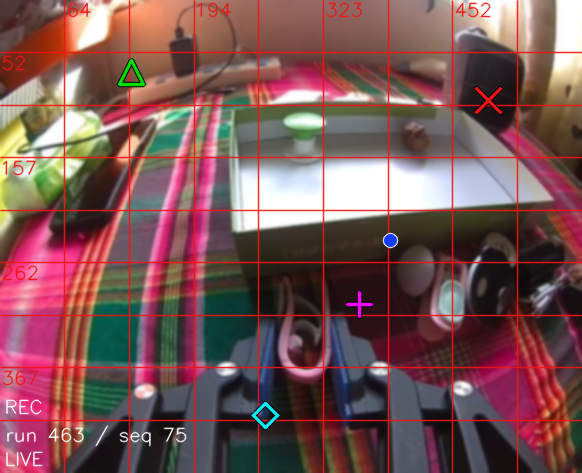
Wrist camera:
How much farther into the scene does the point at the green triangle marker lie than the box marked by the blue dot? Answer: Just about 29.1 cm.
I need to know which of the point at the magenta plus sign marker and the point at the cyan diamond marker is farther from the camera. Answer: The point at the magenta plus sign marker sits farther back.
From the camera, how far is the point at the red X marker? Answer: It's 24.5 cm away.
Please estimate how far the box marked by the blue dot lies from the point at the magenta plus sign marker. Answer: It's about 3.7 cm.
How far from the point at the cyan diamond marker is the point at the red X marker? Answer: ~38.6 cm
